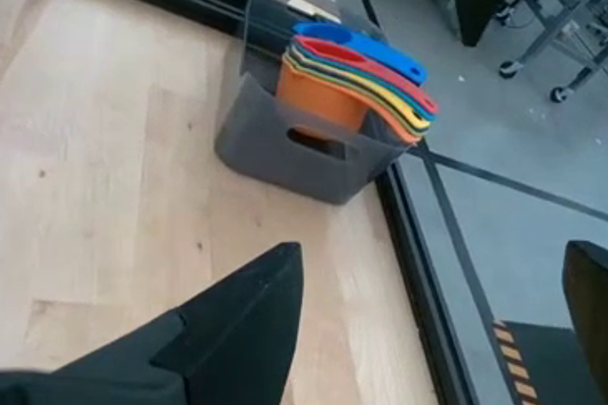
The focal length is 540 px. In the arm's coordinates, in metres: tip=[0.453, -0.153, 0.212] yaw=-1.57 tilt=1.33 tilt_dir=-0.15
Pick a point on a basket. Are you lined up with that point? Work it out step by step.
Basket: at (303, 141)
Going straight down, the gripper lands: below the picture
Offset right in the picture: about 0.017 m
Offset up in the picture: about 0.247 m
Picture right, in the arm's axes = (cos(yaw), sin(yaw)) = (cos(-1.57), sin(-1.57)) = (0.001, -1.000)
Picture up, in the arm's axes = (-sin(yaw), cos(yaw)) = (1.000, 0.001)
Move = offset right * picture right + offset up * picture up = 0.017 * (0.001, -1.000) + 0.247 * (1.000, 0.001) = (0.247, -0.017) m
Target = tip + move = (0.453, -0.153) + (0.247, -0.017) = (0.700, -0.170) m
Length of the move = sqrt(0.247^2 + (-0.017)^2) = 0.248 m
Lined up (within 0.02 m)? 0.248 >= 0.02, so no
